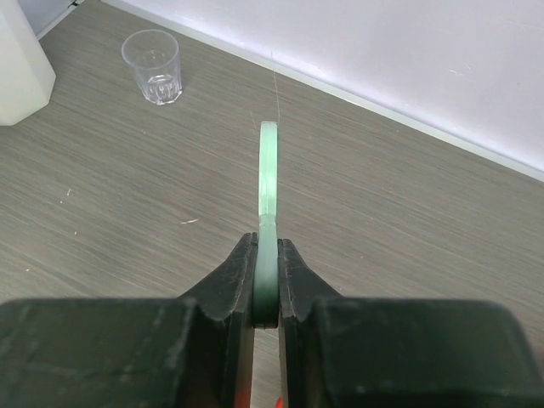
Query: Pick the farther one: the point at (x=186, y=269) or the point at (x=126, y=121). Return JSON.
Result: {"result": "point at (x=126, y=121)"}
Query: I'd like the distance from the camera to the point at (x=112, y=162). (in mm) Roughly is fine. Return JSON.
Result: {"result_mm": 513}
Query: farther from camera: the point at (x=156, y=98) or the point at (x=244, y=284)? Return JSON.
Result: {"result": "point at (x=156, y=98)"}
